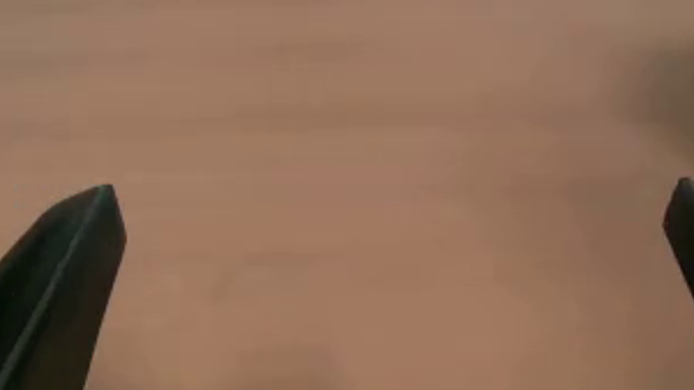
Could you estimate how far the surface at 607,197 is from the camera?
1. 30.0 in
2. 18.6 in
2
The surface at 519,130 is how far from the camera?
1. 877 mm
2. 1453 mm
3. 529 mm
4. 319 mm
3
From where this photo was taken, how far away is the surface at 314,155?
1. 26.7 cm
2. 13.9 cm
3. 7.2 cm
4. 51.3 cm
4
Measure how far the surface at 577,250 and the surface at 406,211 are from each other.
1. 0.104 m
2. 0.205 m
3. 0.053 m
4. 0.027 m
1
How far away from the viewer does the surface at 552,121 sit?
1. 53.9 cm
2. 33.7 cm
1
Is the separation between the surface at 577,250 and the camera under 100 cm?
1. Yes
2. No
1
